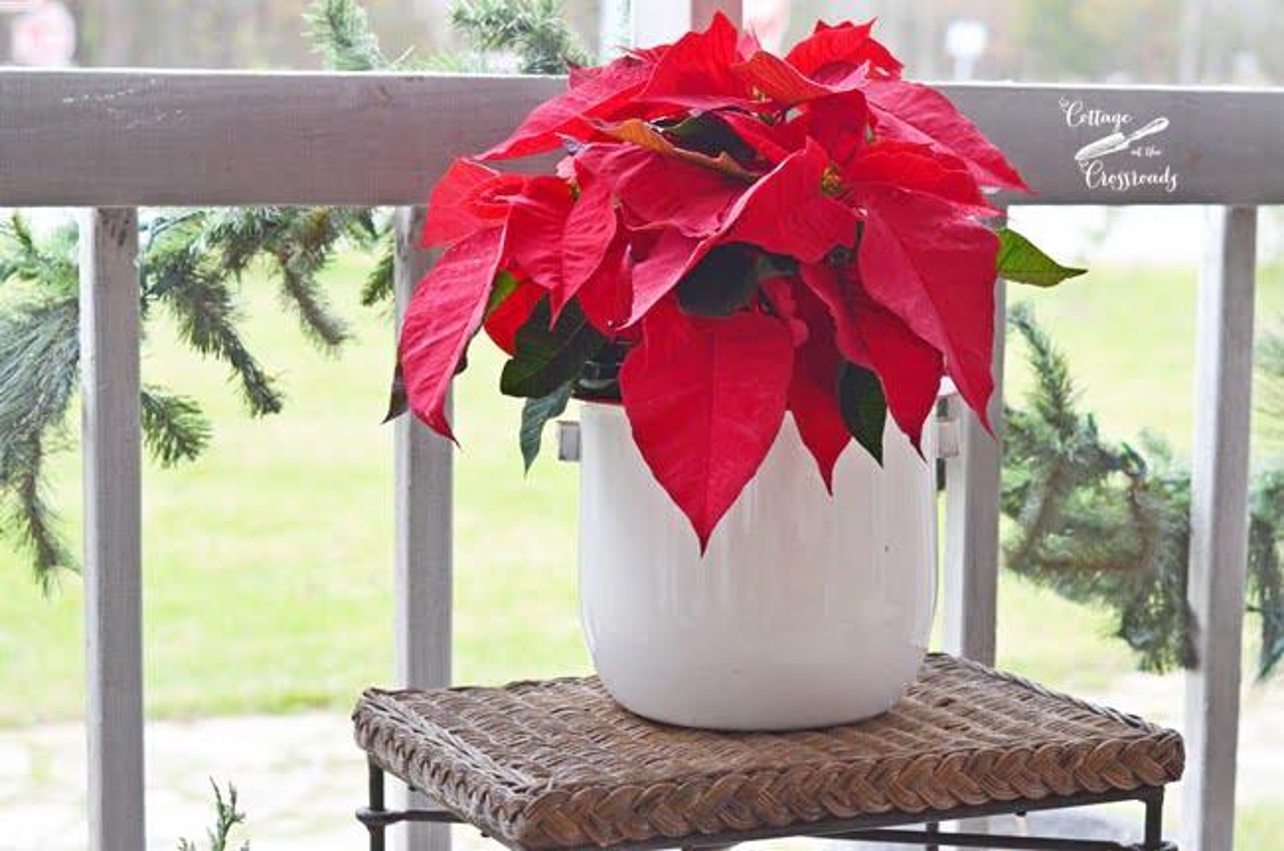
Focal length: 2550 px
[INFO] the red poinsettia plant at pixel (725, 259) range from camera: 1.43 m
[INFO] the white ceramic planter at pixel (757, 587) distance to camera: 1.49 m
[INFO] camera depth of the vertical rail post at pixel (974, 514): 1.88 m
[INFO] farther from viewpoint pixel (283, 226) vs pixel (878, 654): Pixel (283, 226)
